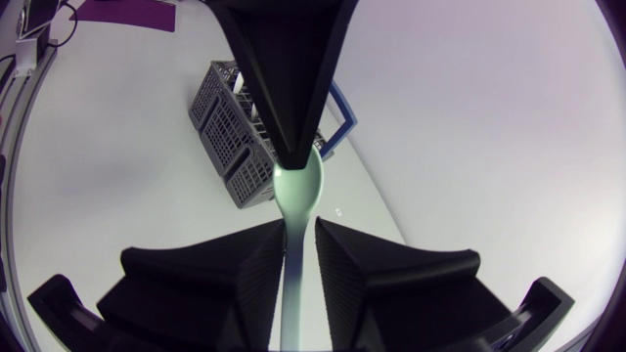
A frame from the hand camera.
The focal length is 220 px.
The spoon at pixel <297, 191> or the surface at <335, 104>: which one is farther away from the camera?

the surface at <335, 104>

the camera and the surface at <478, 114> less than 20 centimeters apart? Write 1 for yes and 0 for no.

0

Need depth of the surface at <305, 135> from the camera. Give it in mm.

95 millimeters

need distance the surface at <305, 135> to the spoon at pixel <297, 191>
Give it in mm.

25 millimeters

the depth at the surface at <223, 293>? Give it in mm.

37 millimeters

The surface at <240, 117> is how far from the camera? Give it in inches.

11.3 inches

